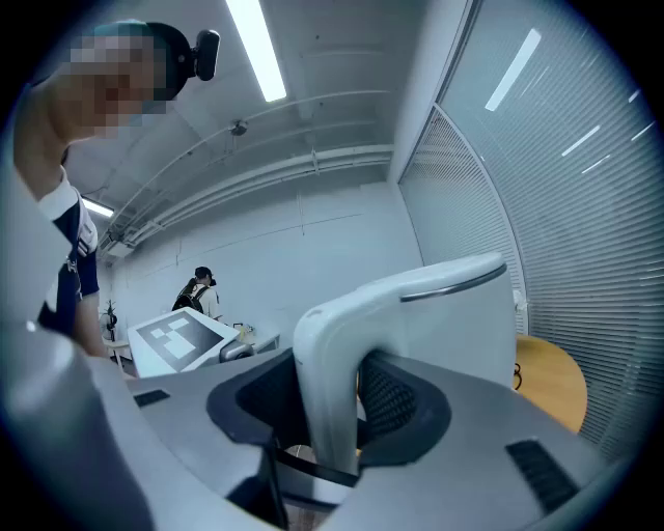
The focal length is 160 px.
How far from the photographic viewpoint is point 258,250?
204.6cm

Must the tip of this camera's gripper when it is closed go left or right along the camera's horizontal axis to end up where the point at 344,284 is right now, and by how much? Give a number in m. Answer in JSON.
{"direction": "right", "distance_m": 0.163}

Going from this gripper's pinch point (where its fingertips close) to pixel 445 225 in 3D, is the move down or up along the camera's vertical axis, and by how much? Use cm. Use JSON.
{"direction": "up", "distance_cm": 42.2}

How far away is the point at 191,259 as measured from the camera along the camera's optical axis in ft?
6.744

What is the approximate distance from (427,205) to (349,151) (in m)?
1.131

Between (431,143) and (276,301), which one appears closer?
(431,143)

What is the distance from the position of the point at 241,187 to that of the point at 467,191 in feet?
7.813

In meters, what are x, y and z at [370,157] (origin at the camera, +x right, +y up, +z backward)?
(0.511, 1.463, -1.809)

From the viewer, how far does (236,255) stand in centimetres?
204.2

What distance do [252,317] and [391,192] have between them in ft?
8.566

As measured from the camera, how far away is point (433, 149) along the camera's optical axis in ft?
3.475

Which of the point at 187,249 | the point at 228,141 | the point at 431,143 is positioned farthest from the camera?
the point at 187,249

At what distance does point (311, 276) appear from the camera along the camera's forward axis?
197.3 centimetres

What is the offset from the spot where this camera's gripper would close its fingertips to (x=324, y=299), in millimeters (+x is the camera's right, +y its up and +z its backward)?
(-96, -350, -1814)

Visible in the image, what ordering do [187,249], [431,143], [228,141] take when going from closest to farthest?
[431,143], [228,141], [187,249]

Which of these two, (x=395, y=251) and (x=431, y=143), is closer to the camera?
(x=431, y=143)

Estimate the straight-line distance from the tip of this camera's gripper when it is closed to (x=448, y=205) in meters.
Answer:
1.516

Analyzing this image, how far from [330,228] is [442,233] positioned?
1.334 m

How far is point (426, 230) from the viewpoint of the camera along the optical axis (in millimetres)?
1507

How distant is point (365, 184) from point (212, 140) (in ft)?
8.102

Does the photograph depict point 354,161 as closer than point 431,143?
No

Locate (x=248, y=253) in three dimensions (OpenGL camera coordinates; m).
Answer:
(-1.178, 0.186, -2.042)

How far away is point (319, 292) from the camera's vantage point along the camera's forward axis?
193.7 centimetres

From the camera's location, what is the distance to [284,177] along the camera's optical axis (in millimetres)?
1829

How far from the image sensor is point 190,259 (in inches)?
80.96

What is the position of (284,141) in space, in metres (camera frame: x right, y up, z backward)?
(-0.723, 1.904, -1.955)

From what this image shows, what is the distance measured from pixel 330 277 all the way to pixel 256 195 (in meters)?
1.700
